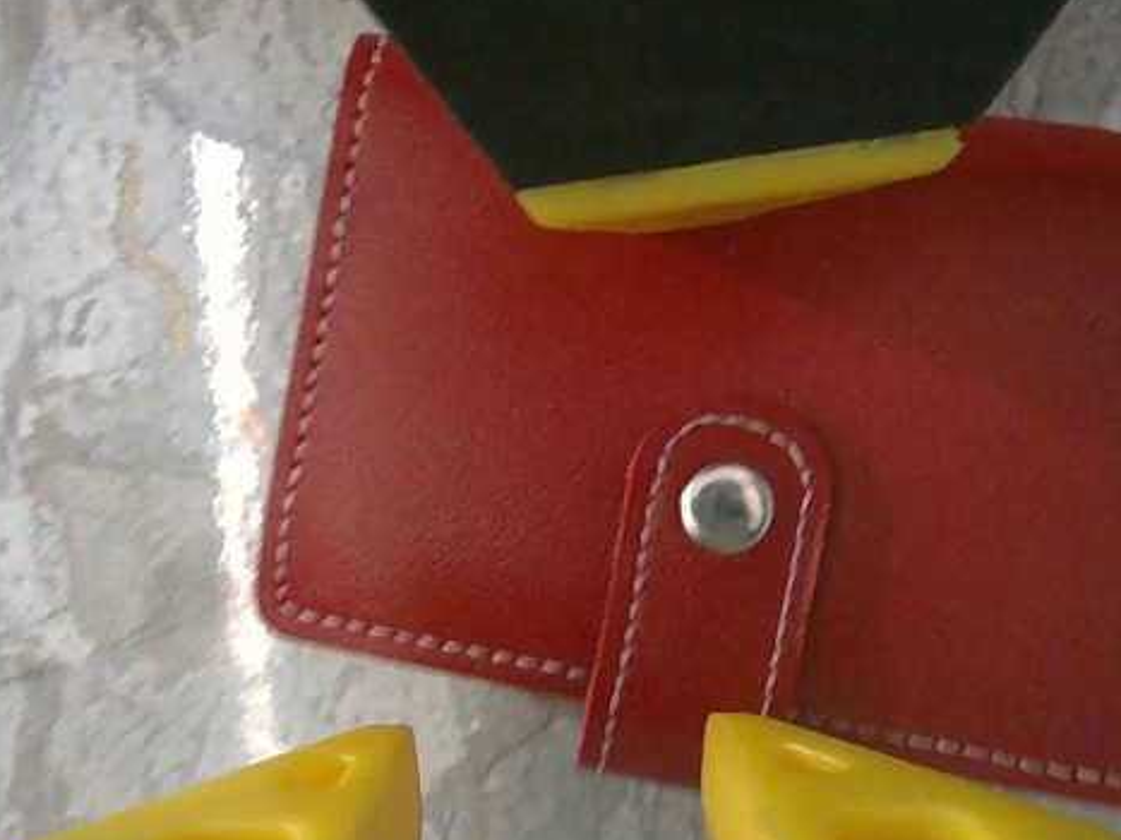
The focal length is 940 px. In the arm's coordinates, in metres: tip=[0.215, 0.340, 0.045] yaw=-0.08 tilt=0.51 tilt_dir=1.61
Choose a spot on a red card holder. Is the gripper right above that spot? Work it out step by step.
Red card holder: pixel (970, 370)
Spot straight below the gripper: (568, 730)
Gap right in the picture ≈ 0.045 m
Gap up in the picture ≈ 0.039 m
Picture right, in the arm's axes = (cos(yaw), sin(yaw)) = (cos(-0.08), sin(-0.08)) = (0.997, -0.080)
Picture up, in the arm's axes = (-sin(yaw), cos(yaw)) = (0.080, 0.997)
Move = gap right · picture right + gap up · picture up = 0.045 · (0.997, -0.080) + 0.039 · (0.080, 0.997) = (0.048, 0.035) m
Goal = tip + move = (0.215, 0.340) + (0.048, 0.035) = (0.263, 0.375) m
Distance to move = √(0.048² + 0.035²) = 0.059 m
Lined up (within 0.02 m)? 0.059 ≥ 0.02, so no
